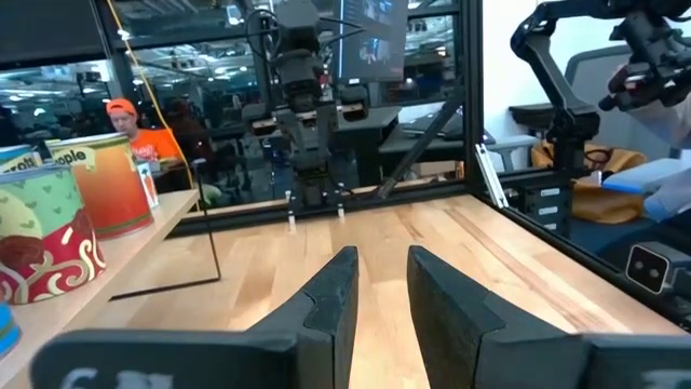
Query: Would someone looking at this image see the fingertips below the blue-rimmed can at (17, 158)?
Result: yes
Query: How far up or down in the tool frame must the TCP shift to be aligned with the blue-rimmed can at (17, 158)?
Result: down 0.022 m
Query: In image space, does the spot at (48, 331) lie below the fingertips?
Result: yes
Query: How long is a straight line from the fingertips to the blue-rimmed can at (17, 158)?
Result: 0.398 m
